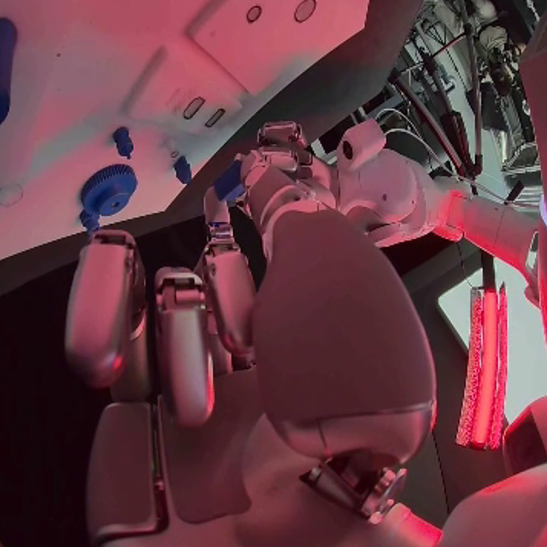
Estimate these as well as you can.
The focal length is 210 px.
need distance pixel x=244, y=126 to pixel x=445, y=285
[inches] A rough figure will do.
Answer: approx. 109 in
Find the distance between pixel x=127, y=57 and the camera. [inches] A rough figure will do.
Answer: approx. 3 in
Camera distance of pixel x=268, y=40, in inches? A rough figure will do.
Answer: approx. 5 in
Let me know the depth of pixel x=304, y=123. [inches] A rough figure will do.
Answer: approx. 15 in
